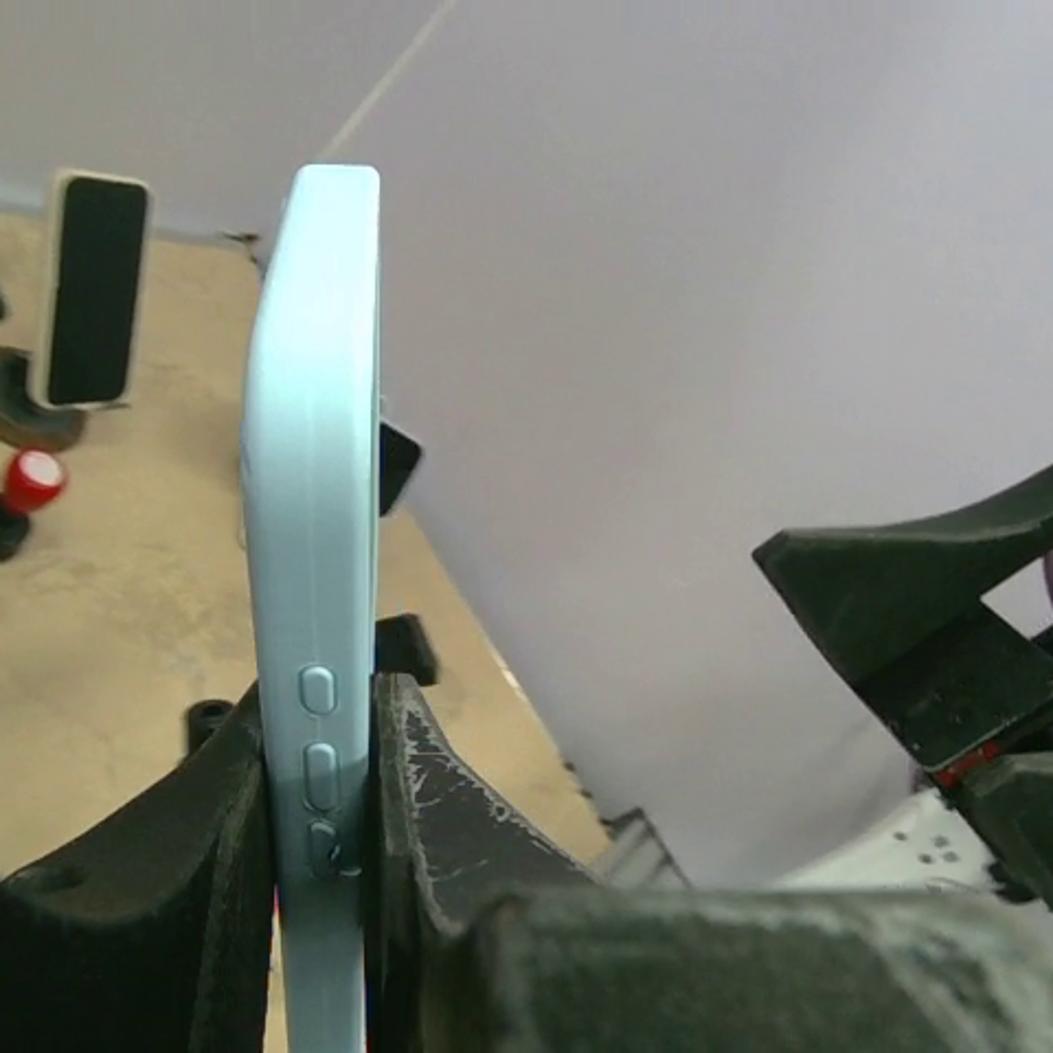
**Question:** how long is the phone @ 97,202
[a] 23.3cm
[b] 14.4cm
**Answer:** [b]

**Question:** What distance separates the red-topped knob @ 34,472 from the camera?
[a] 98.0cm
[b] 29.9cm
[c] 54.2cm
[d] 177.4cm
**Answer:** [c]

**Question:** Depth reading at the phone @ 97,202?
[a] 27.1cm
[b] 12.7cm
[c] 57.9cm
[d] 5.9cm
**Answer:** [c]

